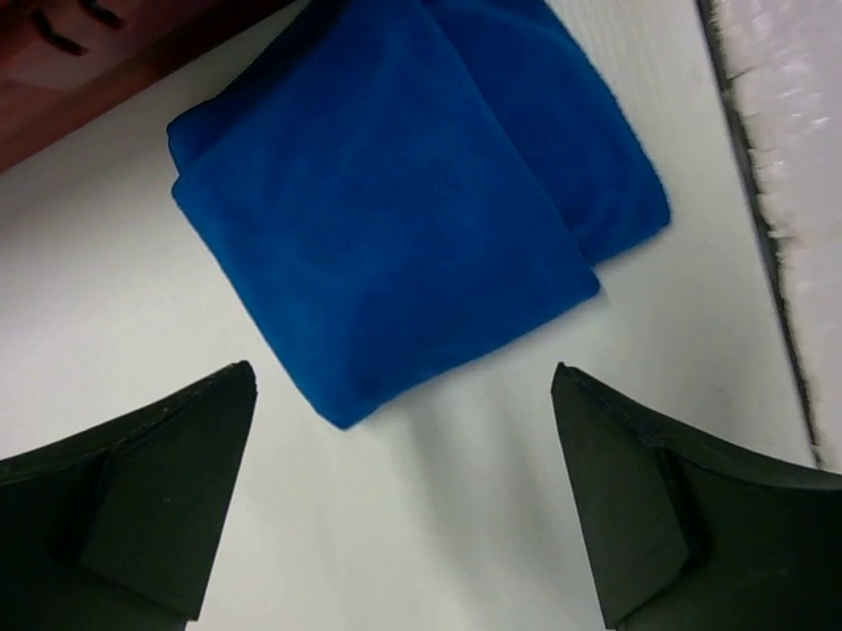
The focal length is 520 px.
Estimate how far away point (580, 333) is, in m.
0.224
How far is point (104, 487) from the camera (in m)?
0.082
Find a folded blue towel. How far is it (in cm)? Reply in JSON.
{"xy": [395, 224], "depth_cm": 20.3}
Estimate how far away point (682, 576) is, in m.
0.077
